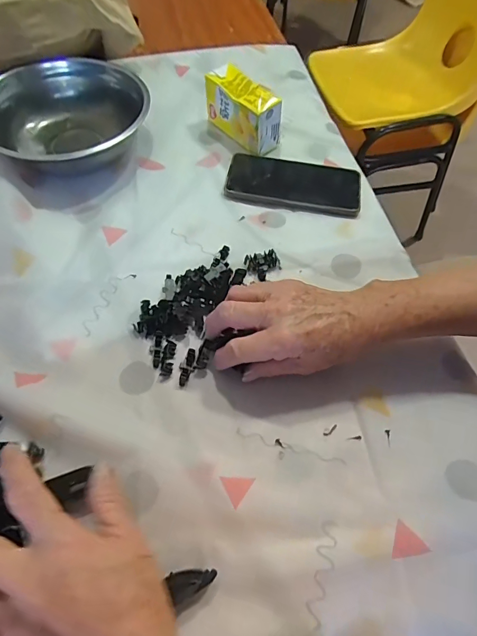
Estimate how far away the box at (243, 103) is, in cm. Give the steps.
Opposite edges: (205, 78), (280, 137)
Real size across the line of sight ≈ 12.6 cm
Apparent size = √((280 − 205)² + (137 − 78)²) = 95 px
Focal length ≈ 390 px
Depth = focal length × real size ÷ apparent size = 390 × 12.6 ÷ 95 = 51.7 cm
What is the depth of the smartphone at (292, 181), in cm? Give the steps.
Opposite edges: (226, 176), (360, 195)
Real size across the line of sight ≈ 17.0 cm
Apparent size = √((360 − 226)² + (195 − 176)²) = 135 px
Depth = focal length × real size ÷ apparent size = 390 × 17.0 ÷ 135 = 49.1 cm
